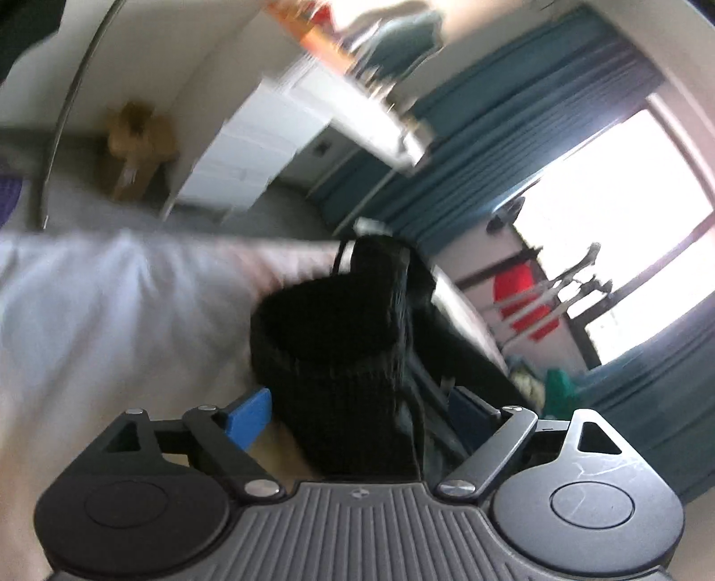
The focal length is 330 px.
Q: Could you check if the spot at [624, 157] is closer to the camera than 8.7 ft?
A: Yep.
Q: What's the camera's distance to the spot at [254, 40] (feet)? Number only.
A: 2.5
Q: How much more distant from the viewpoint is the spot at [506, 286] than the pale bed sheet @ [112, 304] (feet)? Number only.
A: 4.1
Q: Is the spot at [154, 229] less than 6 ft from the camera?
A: Yep.
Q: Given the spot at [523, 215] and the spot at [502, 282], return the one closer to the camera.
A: spot at [502, 282]
